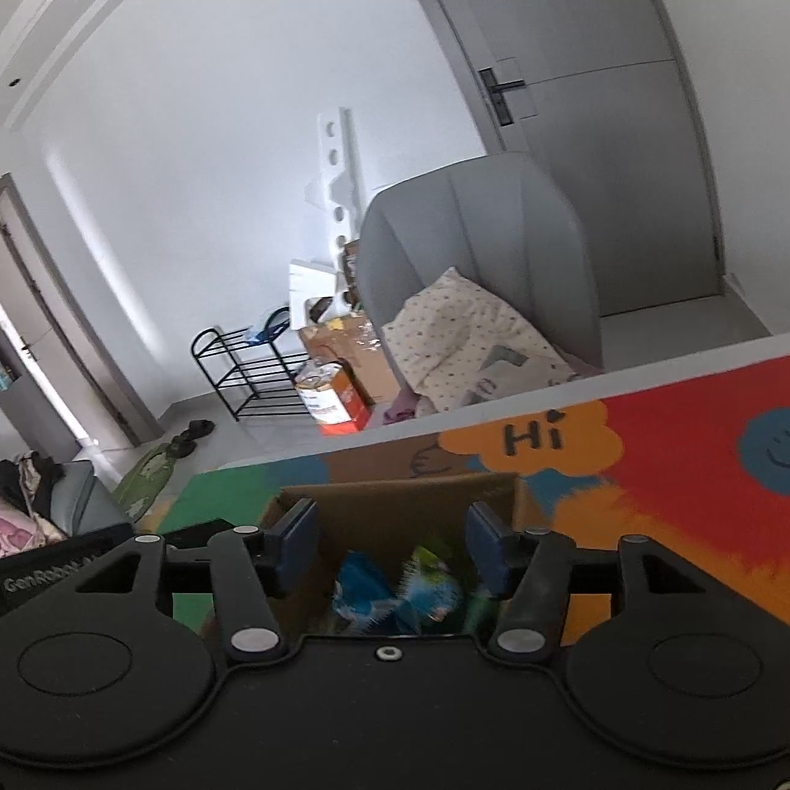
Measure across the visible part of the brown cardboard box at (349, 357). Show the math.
Actual span ≈ 39.7 cm
Endpoints: (331, 321), (372, 405)
Apparent span = √((372 - 331)² + (405 - 321)²) = 93 px
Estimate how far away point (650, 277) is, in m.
1.629
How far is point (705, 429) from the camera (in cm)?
29.2
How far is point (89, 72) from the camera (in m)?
1.473
